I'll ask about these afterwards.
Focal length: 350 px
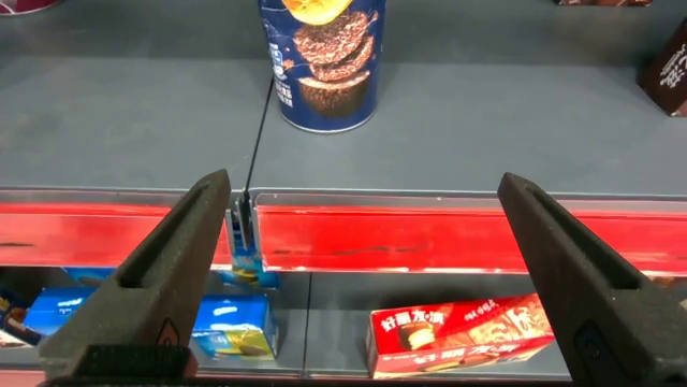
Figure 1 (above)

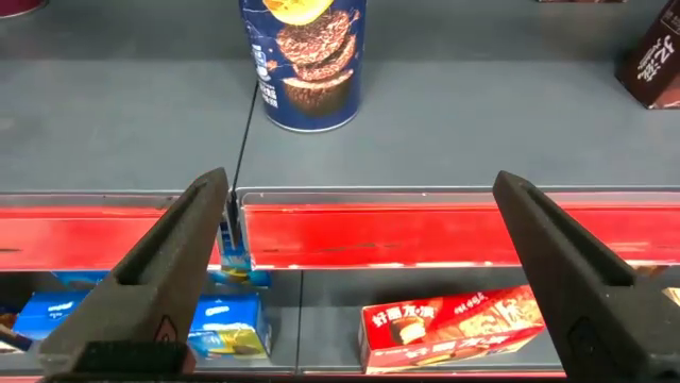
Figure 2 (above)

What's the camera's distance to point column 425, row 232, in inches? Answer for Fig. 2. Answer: That's 7.8 in.
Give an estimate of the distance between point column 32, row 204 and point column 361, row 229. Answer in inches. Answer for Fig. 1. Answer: It's about 7.4 in.
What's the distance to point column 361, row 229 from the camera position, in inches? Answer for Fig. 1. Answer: About 7.8 in.
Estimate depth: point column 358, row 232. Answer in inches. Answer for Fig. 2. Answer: Estimated at 7.8 in.
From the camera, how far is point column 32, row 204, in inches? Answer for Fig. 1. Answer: Point column 32, row 204 sits about 7.9 in away.
